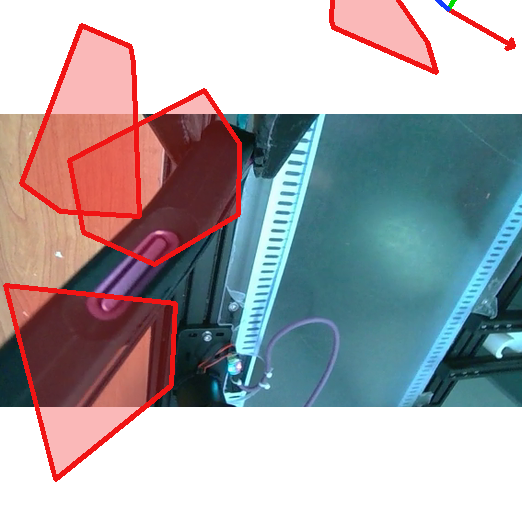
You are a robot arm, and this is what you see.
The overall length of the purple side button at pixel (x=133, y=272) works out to 20 mm.
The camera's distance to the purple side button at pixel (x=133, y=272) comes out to 59 mm.
